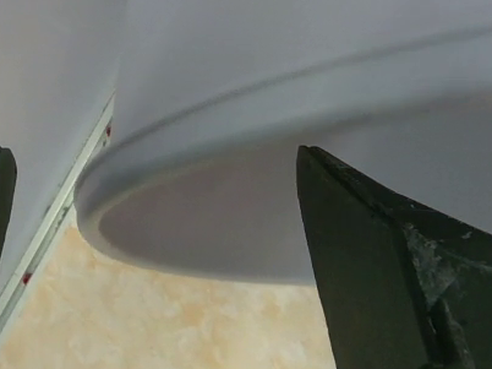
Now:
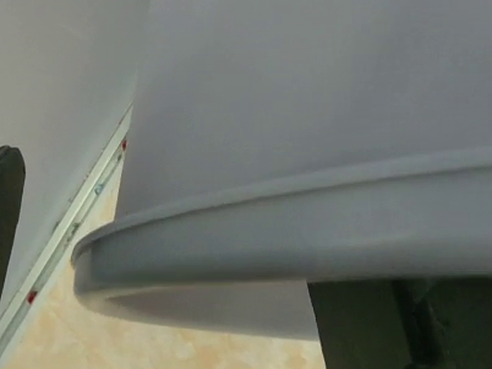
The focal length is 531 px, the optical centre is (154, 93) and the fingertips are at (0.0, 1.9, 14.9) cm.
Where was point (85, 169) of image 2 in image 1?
[71, 157]
